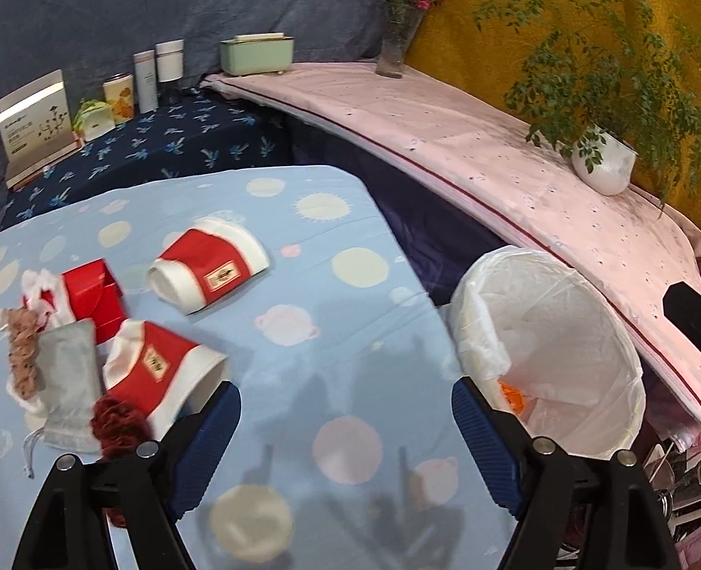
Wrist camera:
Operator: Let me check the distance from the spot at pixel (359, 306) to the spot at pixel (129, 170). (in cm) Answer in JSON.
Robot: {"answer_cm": 54.1}
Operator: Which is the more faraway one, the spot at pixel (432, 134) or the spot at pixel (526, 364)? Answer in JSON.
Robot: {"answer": "spot at pixel (432, 134)"}
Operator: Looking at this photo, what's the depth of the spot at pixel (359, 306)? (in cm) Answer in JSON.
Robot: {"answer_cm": 28.0}
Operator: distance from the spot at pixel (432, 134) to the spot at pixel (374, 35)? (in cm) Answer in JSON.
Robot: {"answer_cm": 80.2}
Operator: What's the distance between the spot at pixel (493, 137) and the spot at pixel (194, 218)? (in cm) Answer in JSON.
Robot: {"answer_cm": 62.0}
